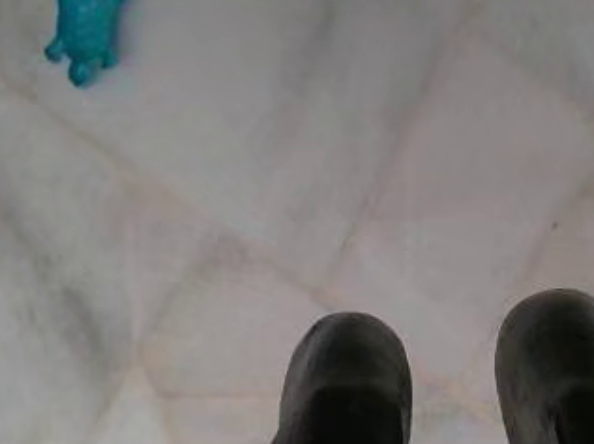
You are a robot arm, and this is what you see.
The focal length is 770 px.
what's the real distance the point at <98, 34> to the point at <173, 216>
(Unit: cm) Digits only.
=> 16.8
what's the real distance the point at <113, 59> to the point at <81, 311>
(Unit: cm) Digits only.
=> 23.1
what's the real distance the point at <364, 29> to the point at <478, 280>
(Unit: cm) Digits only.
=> 23.5
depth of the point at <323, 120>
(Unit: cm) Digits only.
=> 67.8
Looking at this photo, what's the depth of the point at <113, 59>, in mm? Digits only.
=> 724
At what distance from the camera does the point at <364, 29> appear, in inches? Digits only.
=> 26.4
